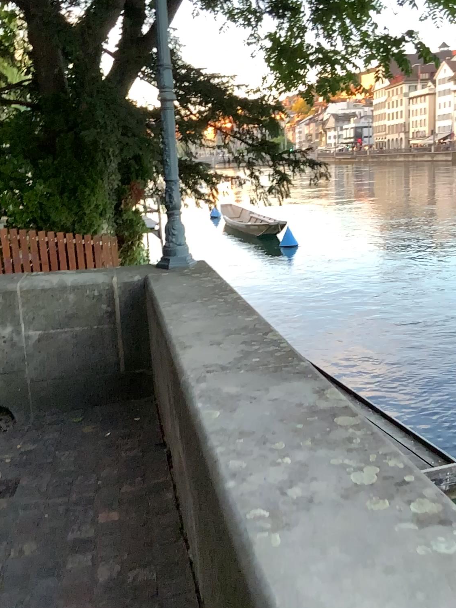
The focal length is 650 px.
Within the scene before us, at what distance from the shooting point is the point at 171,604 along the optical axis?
2.14m

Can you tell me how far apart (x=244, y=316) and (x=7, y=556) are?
1.30 metres

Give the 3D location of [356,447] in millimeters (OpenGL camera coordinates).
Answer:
(299, -332, -1512)

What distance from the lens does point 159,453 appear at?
10.6 feet

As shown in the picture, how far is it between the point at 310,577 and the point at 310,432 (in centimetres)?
56

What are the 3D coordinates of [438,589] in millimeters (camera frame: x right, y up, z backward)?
(329, -446, -1023)

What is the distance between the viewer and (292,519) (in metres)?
1.24

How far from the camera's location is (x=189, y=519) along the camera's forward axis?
1.81m

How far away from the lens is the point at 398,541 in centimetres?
115

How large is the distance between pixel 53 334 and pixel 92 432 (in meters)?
0.66

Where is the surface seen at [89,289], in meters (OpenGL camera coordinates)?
(-0.83, 0.09, -3.91)

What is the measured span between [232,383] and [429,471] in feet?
2.49

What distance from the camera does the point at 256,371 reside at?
6.90ft

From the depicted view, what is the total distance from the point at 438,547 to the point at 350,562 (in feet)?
0.51

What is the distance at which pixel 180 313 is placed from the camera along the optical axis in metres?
2.91

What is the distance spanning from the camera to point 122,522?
265cm

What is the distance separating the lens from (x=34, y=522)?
2.69 meters

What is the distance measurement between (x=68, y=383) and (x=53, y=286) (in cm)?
60
